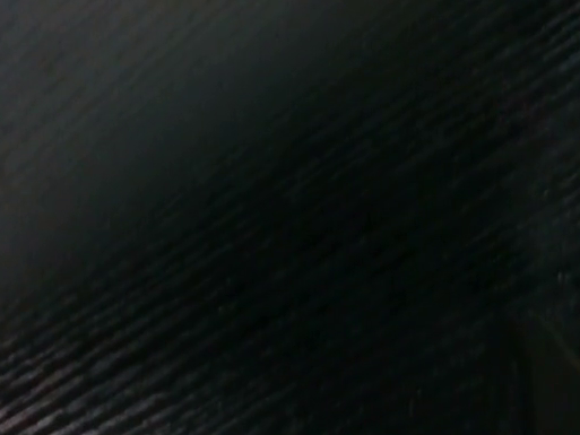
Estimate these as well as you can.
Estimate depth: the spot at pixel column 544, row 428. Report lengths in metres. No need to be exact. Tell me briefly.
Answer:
Roughly 0.08 m.
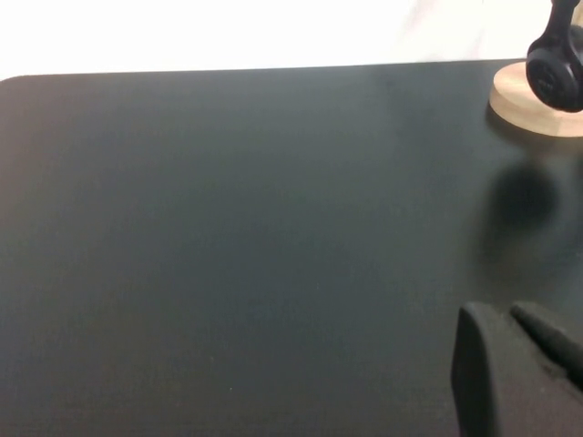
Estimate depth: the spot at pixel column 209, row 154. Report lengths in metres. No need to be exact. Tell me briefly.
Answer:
Roughly 0.49 m.
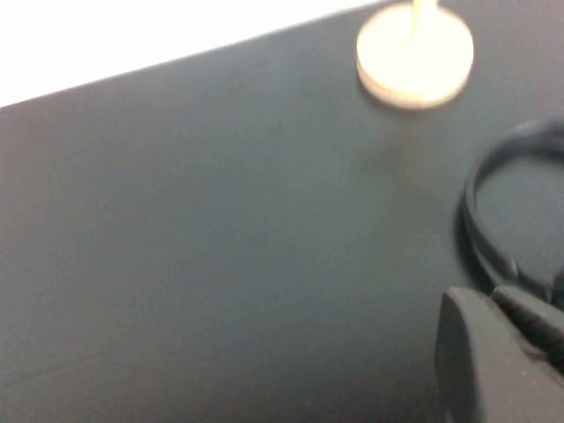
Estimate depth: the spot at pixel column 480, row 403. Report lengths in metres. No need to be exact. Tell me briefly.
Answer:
Roughly 0.08 m.
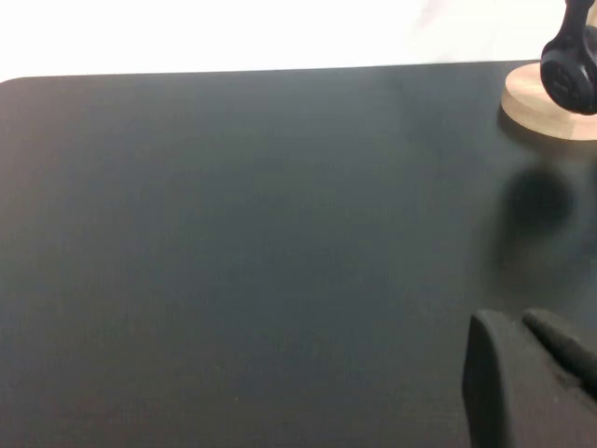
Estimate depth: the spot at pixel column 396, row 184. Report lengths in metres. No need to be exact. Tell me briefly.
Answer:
Roughly 0.44 m.
